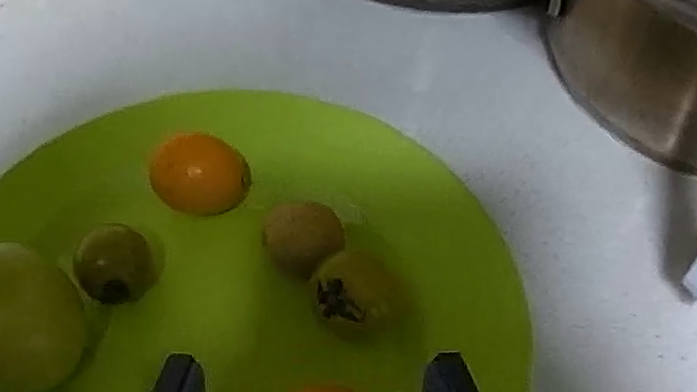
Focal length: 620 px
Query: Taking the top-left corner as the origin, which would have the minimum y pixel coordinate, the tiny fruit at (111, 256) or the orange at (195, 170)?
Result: The orange.
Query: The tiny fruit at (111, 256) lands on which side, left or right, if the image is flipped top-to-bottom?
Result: Left.
